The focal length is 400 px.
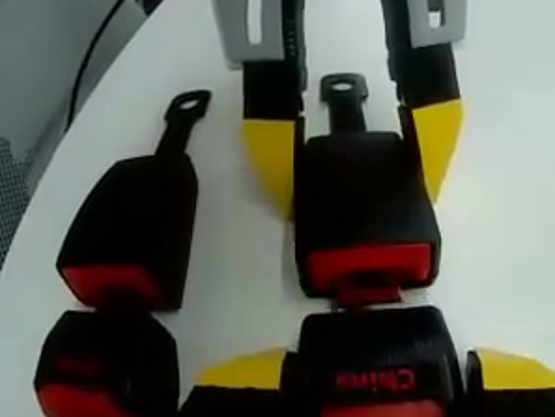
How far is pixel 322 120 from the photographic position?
0.22 meters

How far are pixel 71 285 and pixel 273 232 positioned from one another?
9.2cm

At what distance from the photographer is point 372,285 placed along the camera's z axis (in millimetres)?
136

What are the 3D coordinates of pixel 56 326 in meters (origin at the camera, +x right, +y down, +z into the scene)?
(-0.087, 0.045, 0.131)

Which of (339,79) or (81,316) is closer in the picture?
(81,316)

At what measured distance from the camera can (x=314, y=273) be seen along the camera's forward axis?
0.448 feet

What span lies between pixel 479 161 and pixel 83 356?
20.1 centimetres

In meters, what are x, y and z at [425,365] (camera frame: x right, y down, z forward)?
(0.041, 0.046, 0.103)

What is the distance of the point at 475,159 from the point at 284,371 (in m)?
0.15

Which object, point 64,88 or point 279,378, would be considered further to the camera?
point 64,88

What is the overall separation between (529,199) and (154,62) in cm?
30.3

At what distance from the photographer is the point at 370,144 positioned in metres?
0.16

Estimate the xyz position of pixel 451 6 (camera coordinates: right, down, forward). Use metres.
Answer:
(0.061, -0.075, 0.121)

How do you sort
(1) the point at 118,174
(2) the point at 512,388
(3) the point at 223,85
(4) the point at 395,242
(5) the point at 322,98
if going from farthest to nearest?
(3) the point at 223,85 → (5) the point at 322,98 → (1) the point at 118,174 → (4) the point at 395,242 → (2) the point at 512,388

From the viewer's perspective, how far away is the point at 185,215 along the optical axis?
165 millimetres

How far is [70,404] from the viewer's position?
10.8 cm

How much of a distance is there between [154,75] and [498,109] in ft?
0.84

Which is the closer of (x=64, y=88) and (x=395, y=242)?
(x=395, y=242)

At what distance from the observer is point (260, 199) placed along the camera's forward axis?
0.637 ft

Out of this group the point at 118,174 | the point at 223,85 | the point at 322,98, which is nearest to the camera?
the point at 118,174

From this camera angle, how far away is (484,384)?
0.08 m

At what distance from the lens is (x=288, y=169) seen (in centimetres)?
15.5

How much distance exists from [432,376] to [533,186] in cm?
12.7
